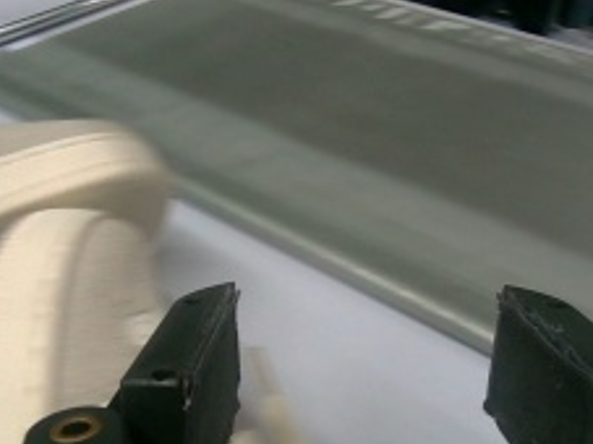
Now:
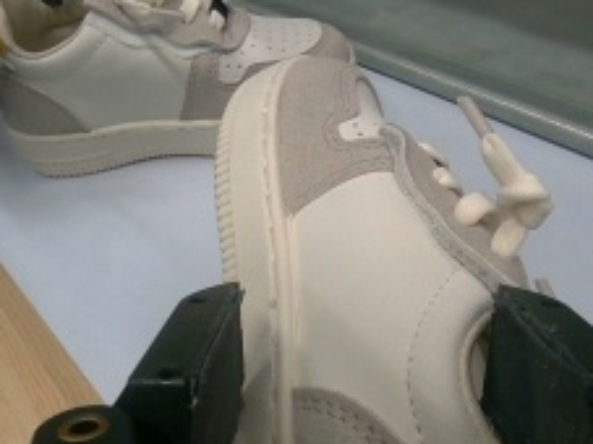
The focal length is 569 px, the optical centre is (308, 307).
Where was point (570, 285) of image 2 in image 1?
[298, 426]
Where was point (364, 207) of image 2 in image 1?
out of view
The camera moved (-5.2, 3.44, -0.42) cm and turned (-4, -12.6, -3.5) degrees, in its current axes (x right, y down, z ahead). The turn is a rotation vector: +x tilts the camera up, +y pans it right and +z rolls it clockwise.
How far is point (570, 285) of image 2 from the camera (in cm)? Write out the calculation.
Match in image 1: (298, 426)
Lens distortion: small
With the camera's turn undone = (298, 426) rotated by (4, 12.6, 3.5) degrees = (418, 390)
Shift in x = 418 - 570 = -152 px
Pixels from centre = 418 - 308 = 110 px
Depth = (focal length * move right - pixels from centre * move ahead) / shift = (569 * (-5.2) - 110 * (-0.42)) / (-152) = (-2958.8 - (-46.2)) / (-152) = -2912.6 / (-152) = 19.2 cm
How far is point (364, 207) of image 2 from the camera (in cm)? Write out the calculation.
Match in image 1: out of view, so can't triangulate
Estimated depth: about 10.9 cm
